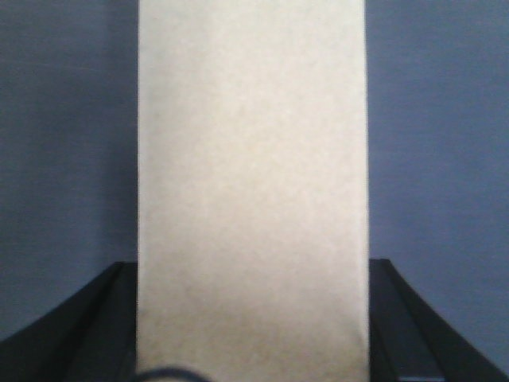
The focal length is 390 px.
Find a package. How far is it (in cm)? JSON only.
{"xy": [250, 175], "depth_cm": 9.0}
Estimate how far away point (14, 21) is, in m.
0.28
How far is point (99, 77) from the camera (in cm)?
27.6
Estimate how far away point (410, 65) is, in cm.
30.6
